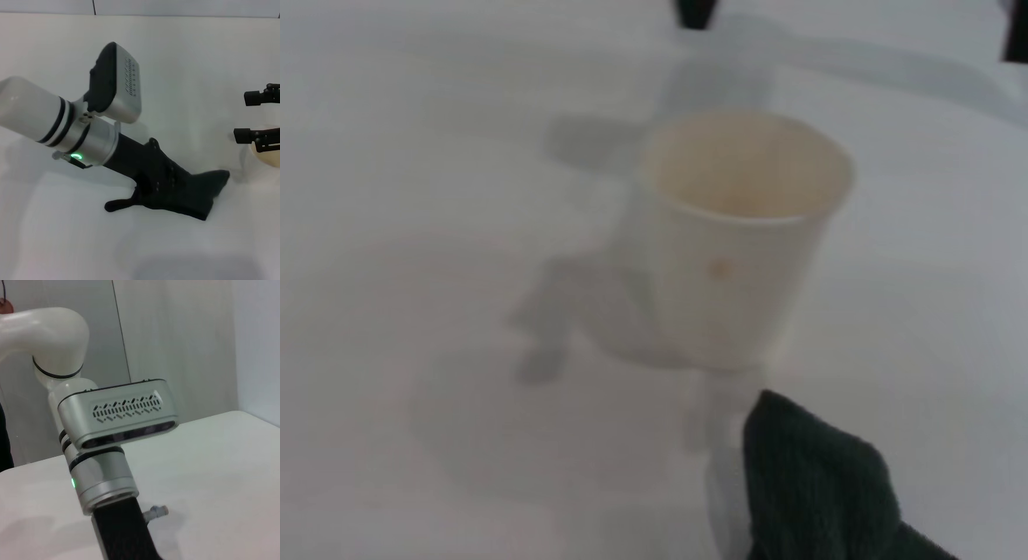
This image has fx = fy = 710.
How far apart, point to point, are point (434,25) and the translucent white cup located at (742,234)? 350 mm
How much more remote from the camera is point (715,163) than the translucent white cup located at (742,234)? 46 mm
Which one is more distant from the lens: point (853,269) or point (434,25)? Point (434,25)
